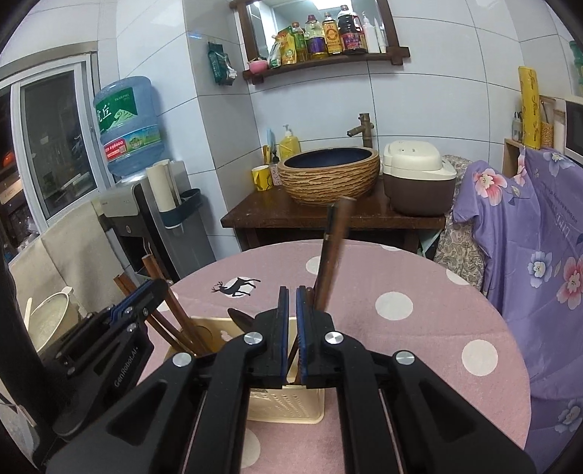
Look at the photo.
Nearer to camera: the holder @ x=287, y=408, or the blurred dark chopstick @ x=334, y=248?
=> blurred dark chopstick
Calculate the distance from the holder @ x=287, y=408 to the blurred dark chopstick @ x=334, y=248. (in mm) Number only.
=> 175
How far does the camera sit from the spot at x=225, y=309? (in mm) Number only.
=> 438
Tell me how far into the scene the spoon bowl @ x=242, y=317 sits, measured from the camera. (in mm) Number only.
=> 188
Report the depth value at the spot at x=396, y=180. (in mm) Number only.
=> 572
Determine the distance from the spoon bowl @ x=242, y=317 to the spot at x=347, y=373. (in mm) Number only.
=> 143
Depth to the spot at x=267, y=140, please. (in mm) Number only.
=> 1105
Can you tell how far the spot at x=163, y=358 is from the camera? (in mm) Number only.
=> 339
